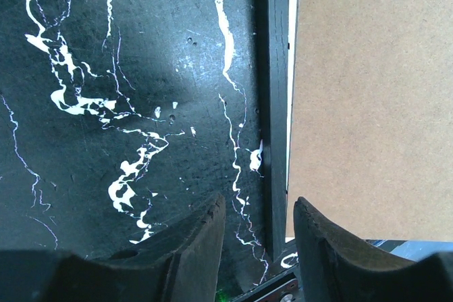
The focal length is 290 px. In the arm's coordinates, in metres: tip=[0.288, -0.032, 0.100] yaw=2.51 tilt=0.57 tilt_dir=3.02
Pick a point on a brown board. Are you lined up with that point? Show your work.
Brown board: pixel (422, 151)
Spot straight below the gripper: (202, 131)
Gap right in the image ~ 0.166 m
Gap up in the image ~ -0.030 m
Image right, in the arm's axes = (cos(yaw), sin(yaw)) = (cos(2.51), sin(2.51)) = (-0.807, 0.590)
Image up, in the arm's axes = (-sin(yaw), cos(yaw)) = (-0.590, -0.807)
Move = gap right * image right + gap up * image up = 0.166 * (-0.807, 0.590) + (-0.030) * (-0.590, -0.807) = (-0.116, 0.122) m
New position = tip + move = (0.288, -0.032) + (-0.116, 0.122) = (0.172, 0.090) m
Length of the move = sqrt((-0.116)**2 + 0.122**2) = 0.168 m
Lined up (within 0.02 m)? 0.168 >= 0.02, so no
